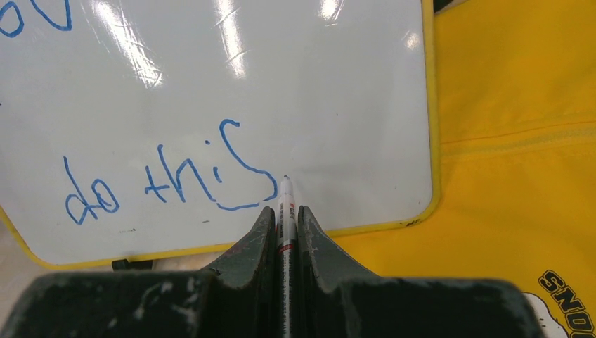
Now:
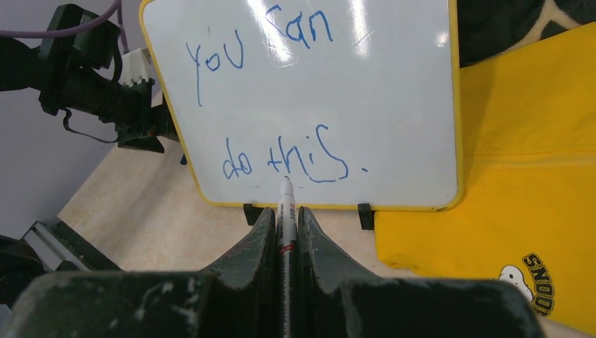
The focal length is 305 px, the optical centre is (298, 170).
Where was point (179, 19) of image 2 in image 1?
out of view
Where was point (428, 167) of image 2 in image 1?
[393, 169]
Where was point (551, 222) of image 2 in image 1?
[560, 222]
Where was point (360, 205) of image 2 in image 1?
hidden
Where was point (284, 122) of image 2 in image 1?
[163, 121]
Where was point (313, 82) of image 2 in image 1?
[205, 50]
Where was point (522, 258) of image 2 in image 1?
[538, 280]
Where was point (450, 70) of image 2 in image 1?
[420, 18]
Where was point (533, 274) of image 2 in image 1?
[560, 302]
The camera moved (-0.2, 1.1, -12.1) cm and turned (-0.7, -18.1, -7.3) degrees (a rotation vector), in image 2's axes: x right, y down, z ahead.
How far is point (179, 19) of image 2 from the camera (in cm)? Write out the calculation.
In image 1: out of view, so can't triangulate
Estimated depth ≈ 35.1 cm
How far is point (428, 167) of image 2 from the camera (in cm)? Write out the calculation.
In image 1: (393, 169)
Lens distortion: small
With the camera's turn undone = (393, 169) rotated by (0.7, 18.1, 7.3) degrees = (514, 186)
Disparity in x = 514 - 428 = 86 px
Pixels from centre = 514 - 298 = 216 px
Depth = (focal length · move right - pixels from centre · move ahead) / disparity = (305 · (-0.2) - 216 · (-12.1)) / 86 = (-61 - (-2613.6)) / 86 = 2552.6 / 86 = 29.7 cm
